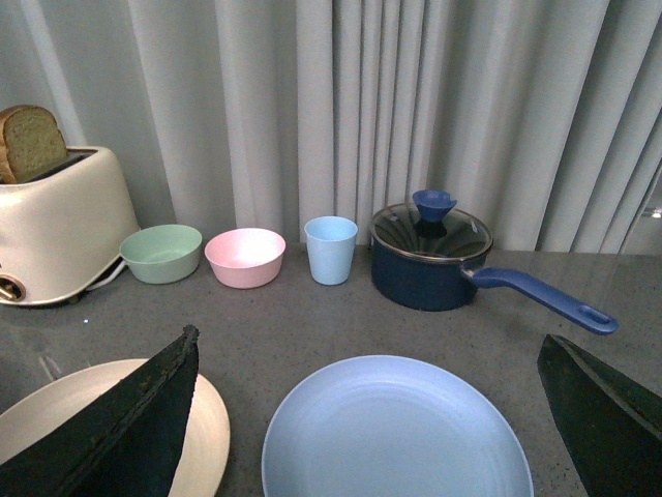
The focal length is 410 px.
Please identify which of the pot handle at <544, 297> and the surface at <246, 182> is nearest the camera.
The pot handle at <544, 297>.

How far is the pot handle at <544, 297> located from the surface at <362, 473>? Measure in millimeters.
263 mm.

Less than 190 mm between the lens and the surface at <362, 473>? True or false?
False.

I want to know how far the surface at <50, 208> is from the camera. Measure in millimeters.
496 mm.

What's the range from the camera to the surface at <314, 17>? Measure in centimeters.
51.8 cm.

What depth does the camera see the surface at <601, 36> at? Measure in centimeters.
53.5 cm.

